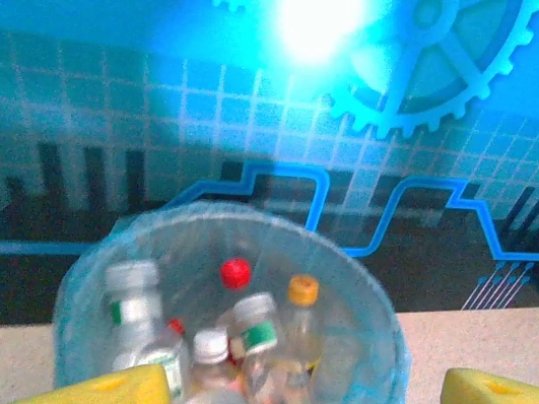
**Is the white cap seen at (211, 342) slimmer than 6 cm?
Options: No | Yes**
Yes

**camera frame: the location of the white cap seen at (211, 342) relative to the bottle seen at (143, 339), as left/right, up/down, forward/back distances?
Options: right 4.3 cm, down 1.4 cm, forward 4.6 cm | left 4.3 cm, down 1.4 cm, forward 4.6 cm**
right 4.3 cm, down 1.4 cm, forward 4.6 cm

